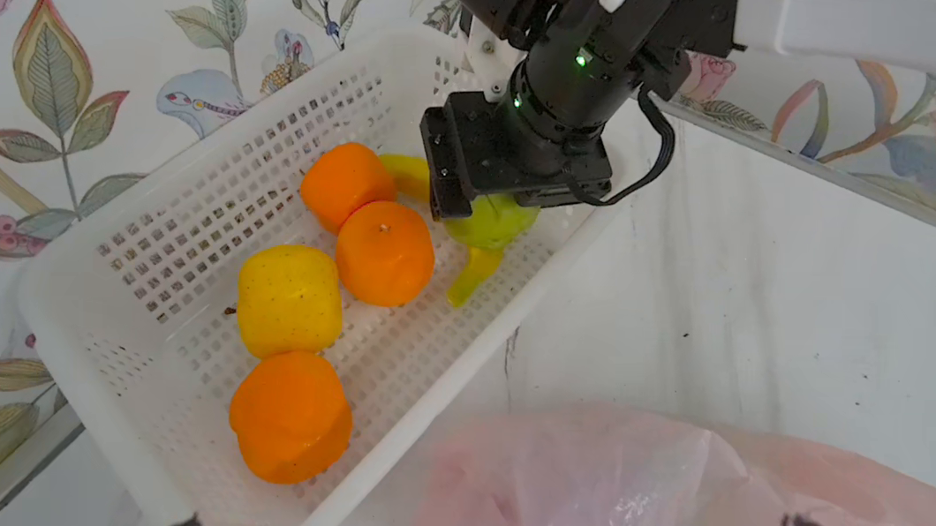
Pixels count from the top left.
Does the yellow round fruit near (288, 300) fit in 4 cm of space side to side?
nope

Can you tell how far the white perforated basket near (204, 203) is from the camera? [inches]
The camera is 17.3 in from the white perforated basket near (204, 203).

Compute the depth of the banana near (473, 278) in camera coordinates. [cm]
It's roughly 45.1 cm from the lens.

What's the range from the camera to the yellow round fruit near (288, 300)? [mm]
Around 390 mm.

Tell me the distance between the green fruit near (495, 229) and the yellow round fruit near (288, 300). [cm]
14.5 cm or so.

